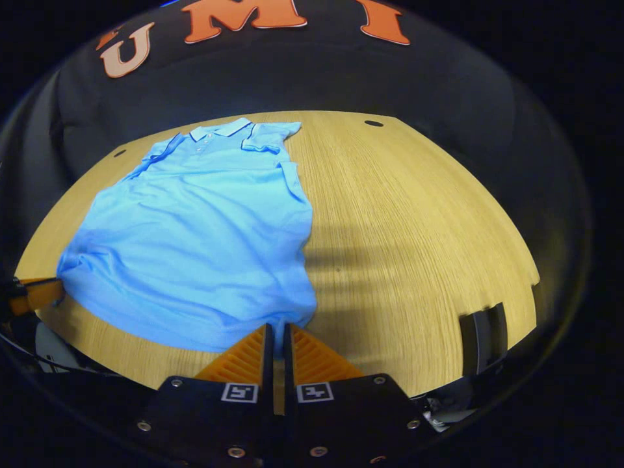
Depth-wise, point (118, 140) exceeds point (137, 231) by 265 mm.
